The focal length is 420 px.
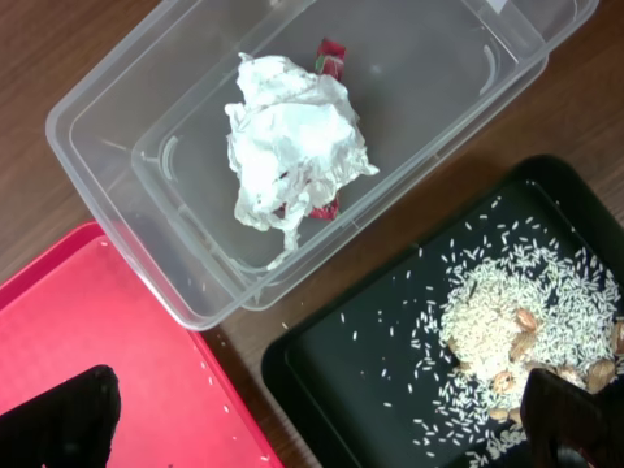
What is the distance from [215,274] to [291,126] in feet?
0.44

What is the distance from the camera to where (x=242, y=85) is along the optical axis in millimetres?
317

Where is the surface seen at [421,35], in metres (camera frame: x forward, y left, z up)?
(0.345, -0.091, 0.164)

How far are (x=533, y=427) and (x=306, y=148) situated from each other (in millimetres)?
254

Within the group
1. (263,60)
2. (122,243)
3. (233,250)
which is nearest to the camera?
(122,243)

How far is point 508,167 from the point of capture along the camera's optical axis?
333 mm

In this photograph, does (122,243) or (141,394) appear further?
(141,394)

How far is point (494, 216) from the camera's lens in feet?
1.08

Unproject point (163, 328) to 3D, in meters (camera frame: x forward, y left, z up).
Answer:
(0.376, 0.132, -0.083)

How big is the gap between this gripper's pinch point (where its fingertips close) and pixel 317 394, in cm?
27.5

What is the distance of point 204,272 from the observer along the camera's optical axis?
0.34m

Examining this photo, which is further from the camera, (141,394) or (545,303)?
(141,394)

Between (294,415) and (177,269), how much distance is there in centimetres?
15.1

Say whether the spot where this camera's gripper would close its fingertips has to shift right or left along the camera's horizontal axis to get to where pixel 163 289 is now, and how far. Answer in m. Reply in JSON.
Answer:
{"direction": "left", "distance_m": 0.095}

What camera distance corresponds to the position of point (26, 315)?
0.40 m

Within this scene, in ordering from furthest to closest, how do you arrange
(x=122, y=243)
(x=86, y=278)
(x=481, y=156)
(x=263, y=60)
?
(x=86, y=278) → (x=481, y=156) → (x=263, y=60) → (x=122, y=243)

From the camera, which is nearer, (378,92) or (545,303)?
(545,303)

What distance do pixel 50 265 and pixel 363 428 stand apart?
316 millimetres

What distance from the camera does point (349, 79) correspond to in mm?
354

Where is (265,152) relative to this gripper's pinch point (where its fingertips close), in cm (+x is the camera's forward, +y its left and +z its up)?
(21.6, 3.5, 9.4)

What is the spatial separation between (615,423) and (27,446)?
0.310 ft

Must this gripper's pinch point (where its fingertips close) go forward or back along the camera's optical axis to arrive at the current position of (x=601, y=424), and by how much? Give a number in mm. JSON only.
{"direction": "back", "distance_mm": 27}

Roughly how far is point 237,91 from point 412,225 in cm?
18.9

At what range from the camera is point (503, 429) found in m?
0.32

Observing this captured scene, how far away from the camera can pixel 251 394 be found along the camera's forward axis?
1.187 feet

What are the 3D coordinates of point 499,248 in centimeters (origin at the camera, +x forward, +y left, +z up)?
(32.9, -14.8, -1.2)

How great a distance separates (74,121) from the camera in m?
0.29
